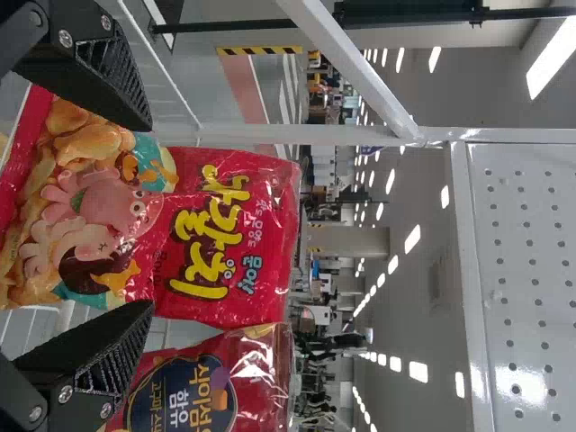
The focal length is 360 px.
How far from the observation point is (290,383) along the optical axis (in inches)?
10.65

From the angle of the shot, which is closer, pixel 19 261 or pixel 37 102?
pixel 19 261

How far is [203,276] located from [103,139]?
0.126m

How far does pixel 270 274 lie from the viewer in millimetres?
290

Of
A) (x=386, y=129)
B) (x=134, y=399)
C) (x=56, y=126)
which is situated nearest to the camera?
(x=134, y=399)

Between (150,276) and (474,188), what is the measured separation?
0.915 feet

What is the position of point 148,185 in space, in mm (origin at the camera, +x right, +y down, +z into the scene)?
(-109, -21, 269)

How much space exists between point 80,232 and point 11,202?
62 millimetres

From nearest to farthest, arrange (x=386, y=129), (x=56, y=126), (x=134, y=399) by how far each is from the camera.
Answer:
(x=134, y=399), (x=56, y=126), (x=386, y=129)

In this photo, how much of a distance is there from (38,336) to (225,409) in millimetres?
176

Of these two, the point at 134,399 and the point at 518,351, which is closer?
the point at 134,399

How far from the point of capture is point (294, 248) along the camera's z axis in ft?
1.081

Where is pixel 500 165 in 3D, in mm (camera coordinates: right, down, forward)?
(187, -44, 315)

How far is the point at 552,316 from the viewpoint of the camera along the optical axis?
10.73 inches

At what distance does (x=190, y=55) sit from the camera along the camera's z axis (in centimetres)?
267.9

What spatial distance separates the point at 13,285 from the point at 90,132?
0.115 m

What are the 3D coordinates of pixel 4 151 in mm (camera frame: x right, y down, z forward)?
(-208, -45, 255)

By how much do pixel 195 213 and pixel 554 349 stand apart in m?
0.292

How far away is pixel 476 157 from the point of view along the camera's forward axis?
32.0 cm

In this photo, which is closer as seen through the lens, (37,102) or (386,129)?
(37,102)

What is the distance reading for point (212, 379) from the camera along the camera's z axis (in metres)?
0.240

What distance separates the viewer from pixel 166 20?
2.283m

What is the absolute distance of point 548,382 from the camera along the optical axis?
0.850 feet
